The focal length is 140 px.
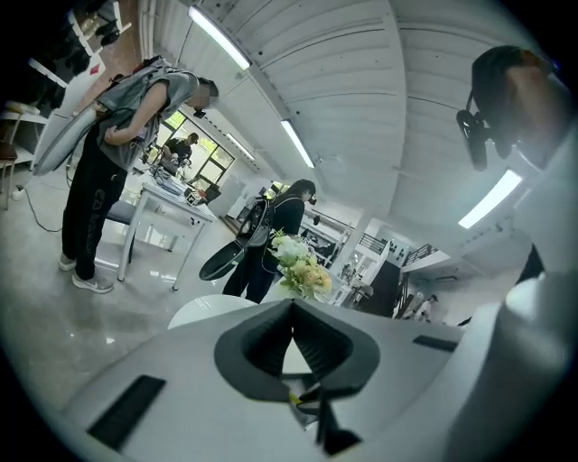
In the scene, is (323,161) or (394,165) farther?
(323,161)

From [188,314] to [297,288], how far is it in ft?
1.08

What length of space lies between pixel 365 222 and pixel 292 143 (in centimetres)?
261.9

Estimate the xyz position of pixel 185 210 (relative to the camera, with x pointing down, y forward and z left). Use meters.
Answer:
(-0.146, 0.812, 0.725)

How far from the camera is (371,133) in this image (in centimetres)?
154.8

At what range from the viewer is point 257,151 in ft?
12.29

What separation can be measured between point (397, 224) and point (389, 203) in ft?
2.53

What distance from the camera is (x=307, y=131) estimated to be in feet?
7.45

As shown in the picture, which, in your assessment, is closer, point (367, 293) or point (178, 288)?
point (178, 288)

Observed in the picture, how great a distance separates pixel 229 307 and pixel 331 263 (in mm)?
3031

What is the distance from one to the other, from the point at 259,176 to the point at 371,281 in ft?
17.76

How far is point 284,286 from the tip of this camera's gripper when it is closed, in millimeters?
322

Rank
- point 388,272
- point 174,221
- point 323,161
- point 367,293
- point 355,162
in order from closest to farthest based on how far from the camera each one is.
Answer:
point 174,221 → point 355,162 → point 323,161 → point 367,293 → point 388,272

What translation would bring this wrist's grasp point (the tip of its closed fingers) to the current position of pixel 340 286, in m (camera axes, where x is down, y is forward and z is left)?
(0.739, 1.702, -0.720)

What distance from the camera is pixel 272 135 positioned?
2978mm

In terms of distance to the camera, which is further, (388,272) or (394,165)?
(388,272)

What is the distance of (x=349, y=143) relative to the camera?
2007 millimetres

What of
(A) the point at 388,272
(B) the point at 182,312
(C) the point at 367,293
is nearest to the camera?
(B) the point at 182,312

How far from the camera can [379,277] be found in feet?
18.31

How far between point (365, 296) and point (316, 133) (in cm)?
472.3

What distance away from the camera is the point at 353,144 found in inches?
77.44

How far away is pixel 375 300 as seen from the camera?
14.102 feet

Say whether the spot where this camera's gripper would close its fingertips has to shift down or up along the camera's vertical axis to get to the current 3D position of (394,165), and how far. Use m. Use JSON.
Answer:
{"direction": "up", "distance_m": 1.008}

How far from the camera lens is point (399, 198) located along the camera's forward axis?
2.36 m

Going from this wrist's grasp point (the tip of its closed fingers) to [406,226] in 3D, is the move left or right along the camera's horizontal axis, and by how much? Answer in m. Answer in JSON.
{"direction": "right", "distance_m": 2.824}

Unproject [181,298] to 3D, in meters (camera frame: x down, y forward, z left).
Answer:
(0.606, 0.967, 0.979)

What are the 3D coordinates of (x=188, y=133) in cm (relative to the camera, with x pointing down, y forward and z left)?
(-312.7, 319.3, 322.6)
